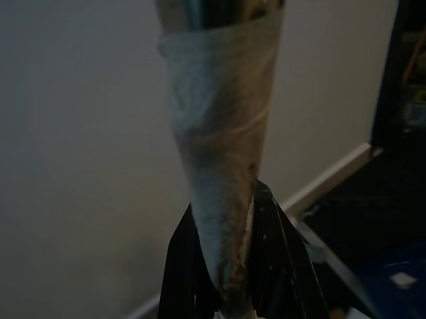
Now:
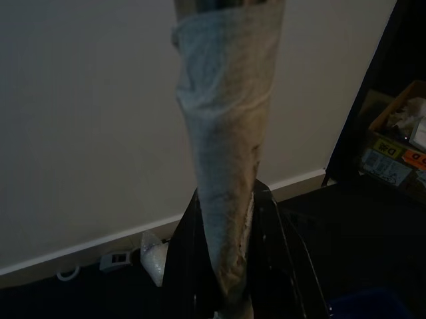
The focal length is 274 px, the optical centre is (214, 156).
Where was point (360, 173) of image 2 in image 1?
[406, 131]
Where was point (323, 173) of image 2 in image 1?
[368, 146]
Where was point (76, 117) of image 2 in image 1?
[109, 199]
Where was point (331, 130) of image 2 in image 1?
[364, 103]
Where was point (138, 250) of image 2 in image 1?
hidden
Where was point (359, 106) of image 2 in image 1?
[389, 67]
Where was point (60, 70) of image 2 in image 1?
[79, 164]
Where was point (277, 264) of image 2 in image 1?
on the gripper
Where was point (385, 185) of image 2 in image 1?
out of view
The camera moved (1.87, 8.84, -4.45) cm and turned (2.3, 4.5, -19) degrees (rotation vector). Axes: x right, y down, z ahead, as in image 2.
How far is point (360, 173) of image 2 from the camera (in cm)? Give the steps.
In image 1: (406, 131)
Lens distortion: small
Corrected for the turn = (406, 131) rotated by (-2.3, -4.5, 19) degrees = (372, 200)
Shift in y = 200 - 173 = 27 px
Pixels from centre = 200 - 156 = 44 px
Depth = (focal length × move down - pixels from centre × move ahead) / shift = (274 × 8.84 - 44 × (-4.45)) / 27 = (2422.16 - (-195.8)) / 27 = 2617.96 / 27 = 97.0 cm
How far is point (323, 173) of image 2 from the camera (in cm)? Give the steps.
In image 1: (368, 146)
Lens distortion: small
Corrected for the turn = (368, 146) rotated by (-2.3, -4.5, 19) degrees = (335, 202)
Shift in y = 202 - 173 = 29 px
Pixels from centre = 202 - 156 = 46 px
Depth = (focal length × move down - pixels from centre × move ahead) / shift = (274 × 8.84 - 46 × (-4.45)) / 29 = (2422.16 - (-204.7)) / 29 = 2626.86 / 29 = 90.6 cm
